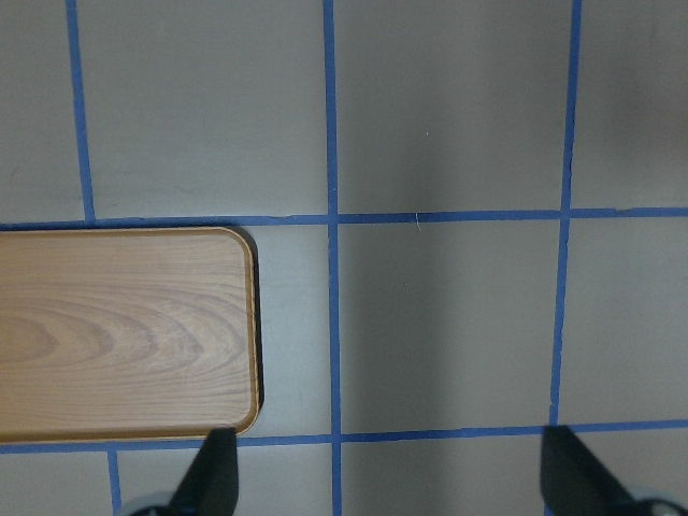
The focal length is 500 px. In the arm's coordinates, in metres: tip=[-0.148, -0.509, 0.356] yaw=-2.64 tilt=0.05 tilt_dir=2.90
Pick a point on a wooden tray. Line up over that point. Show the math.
Wooden tray: pixel (118, 333)
Where the gripper would land: (345, 266)
Error right in the image ~ -0.237 m
Error up in the image ~ -0.068 m
Image right, in the arm's axes = (cos(yaw), sin(yaw)) = (cos(-2.64), sin(-2.64)) = (-0.877, -0.481)
Image up, in the arm's axes = (-sin(yaw), cos(yaw)) = (0.481, -0.877)
Move = error right * image right + error up * image up = -0.237 * (-0.877, -0.481) + (-0.068) * (0.481, -0.877) = (0.175, 0.174) m
Target = tip + move = (-0.148, -0.509) + (0.175, 0.174) = (0.027, -0.335) m
Distance to move = sqrt(0.175**2 + 0.174**2) = 0.247 m
Lined up before the move (within 0.02 m)? 0.247 >= 0.02, so no
